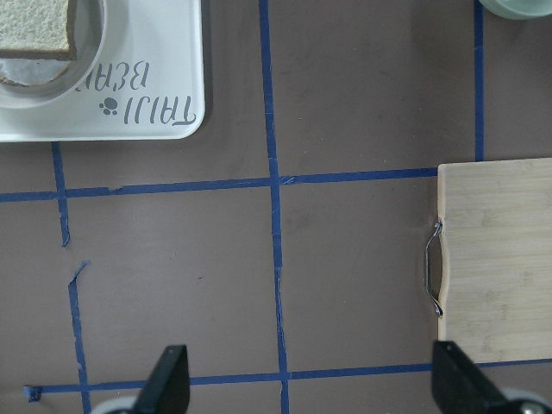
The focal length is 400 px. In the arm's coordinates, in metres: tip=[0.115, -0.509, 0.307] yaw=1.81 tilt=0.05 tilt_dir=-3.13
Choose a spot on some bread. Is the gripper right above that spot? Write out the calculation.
Bread: pixel (37, 28)
Where the gripper would land: (285, 241)
Gap right in the picture: about -0.239 m
Gap up in the picture: about 0.223 m
Picture right, in the arm's axes = (cos(yaw), sin(yaw)) = (cos(1.81), sin(1.81)) = (-0.237, 0.972)
Picture up, in the arm's axes = (-sin(yaw), cos(yaw)) = (-0.972, -0.237)
Move = gap right * picture right + gap up * picture up = -0.239 * (-0.237, 0.972) + 0.223 * (-0.972, -0.237) = (-0.160, -0.285) m
New position = tip + move = (0.115, -0.509) + (-0.160, -0.285) = (-0.045, -0.794) m
Distance to move = sqrt((-0.160)^2 + (-0.285)^2) = 0.327 m
Lined up (within 0.02 m)? 0.327 >= 0.02, so no
